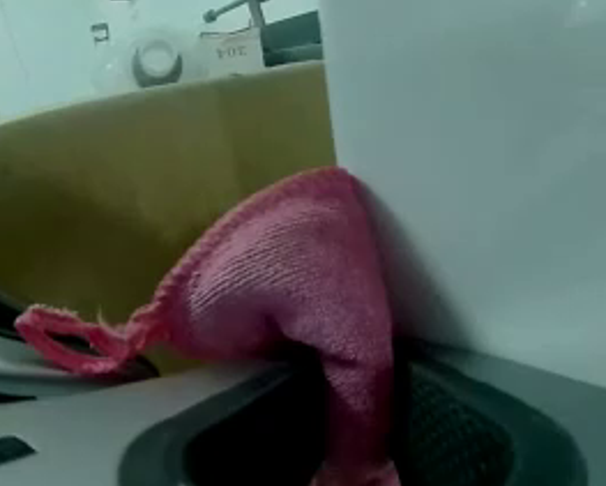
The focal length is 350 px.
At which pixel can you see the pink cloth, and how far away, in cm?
[296, 302], 9.5 cm

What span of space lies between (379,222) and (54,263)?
16.3 centimetres

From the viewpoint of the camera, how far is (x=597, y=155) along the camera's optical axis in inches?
1.67

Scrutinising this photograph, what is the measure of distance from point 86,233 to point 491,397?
18.5cm

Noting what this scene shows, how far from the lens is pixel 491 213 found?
6.5 cm

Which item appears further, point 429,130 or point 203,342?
point 203,342

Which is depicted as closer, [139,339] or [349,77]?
[349,77]

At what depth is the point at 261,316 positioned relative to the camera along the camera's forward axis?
0.336ft

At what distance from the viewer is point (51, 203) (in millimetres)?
154

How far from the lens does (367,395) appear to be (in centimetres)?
9.3

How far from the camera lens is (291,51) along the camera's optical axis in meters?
0.28

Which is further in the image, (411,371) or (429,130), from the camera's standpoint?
(411,371)

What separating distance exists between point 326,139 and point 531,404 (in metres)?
0.20

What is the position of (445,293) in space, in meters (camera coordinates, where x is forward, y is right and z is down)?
(0.099, 0.042, 0.016)

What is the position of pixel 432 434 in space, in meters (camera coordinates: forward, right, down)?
(0.082, 0.031, 0.050)

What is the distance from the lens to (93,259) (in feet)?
0.58

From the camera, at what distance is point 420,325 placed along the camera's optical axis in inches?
4.26

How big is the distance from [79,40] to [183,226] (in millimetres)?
3530
